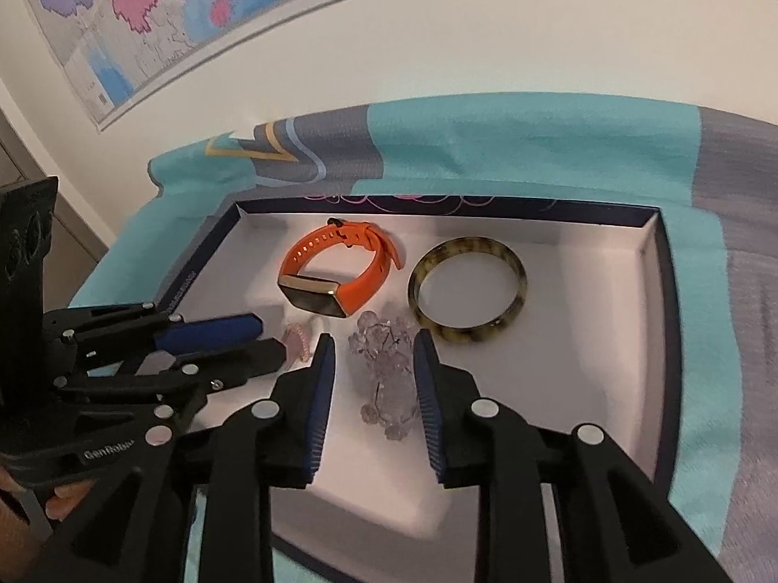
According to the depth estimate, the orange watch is 0.187 metres from the camera.
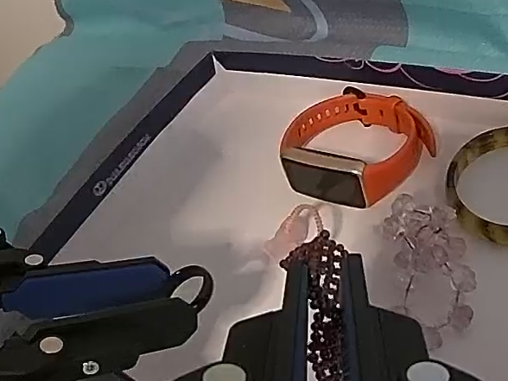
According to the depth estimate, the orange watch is 0.230 metres from the camera.
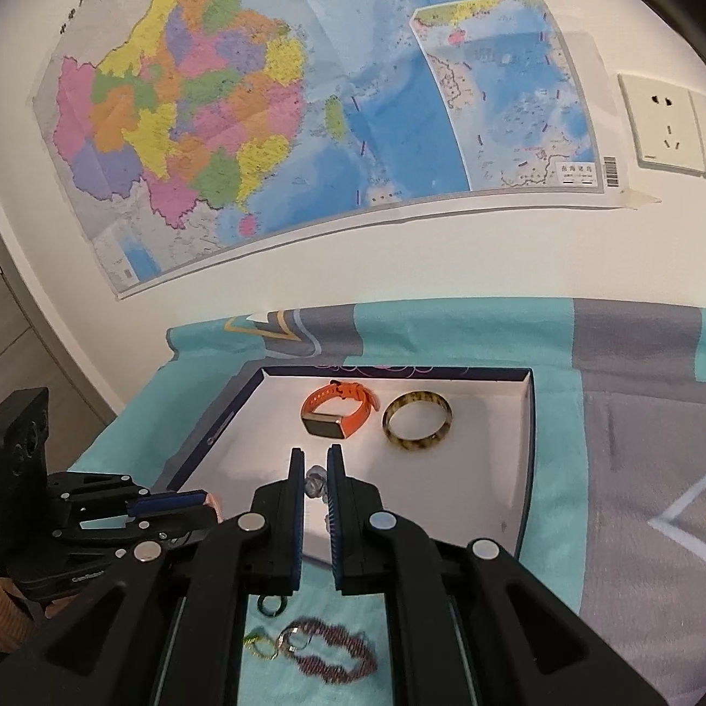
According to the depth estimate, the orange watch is 0.299 metres from the camera.
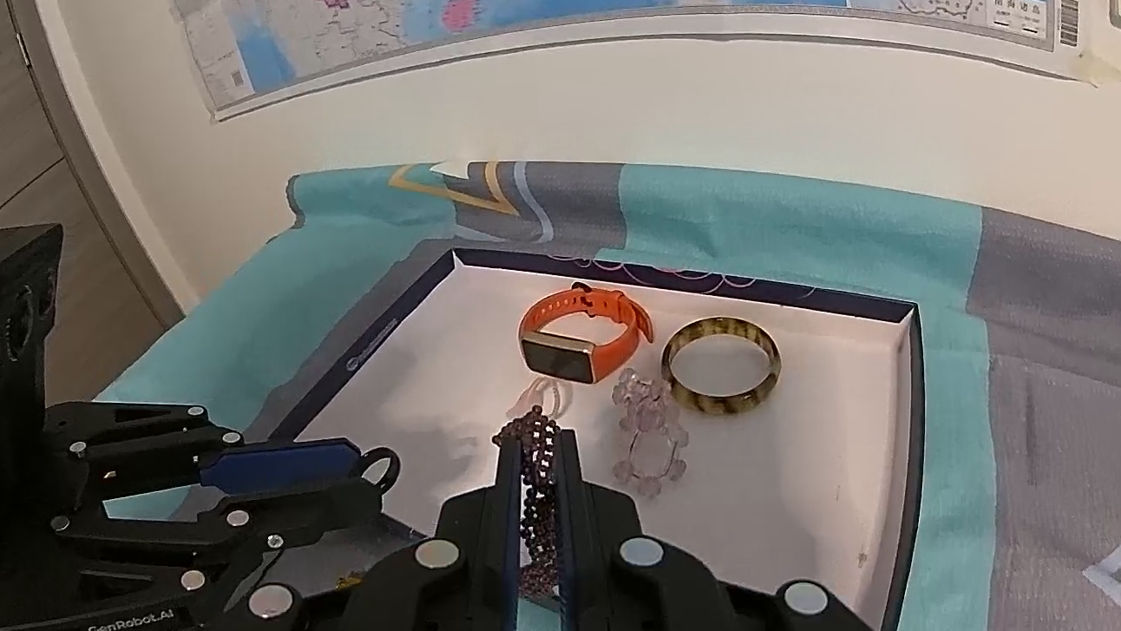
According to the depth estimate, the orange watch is 0.269 metres from the camera.
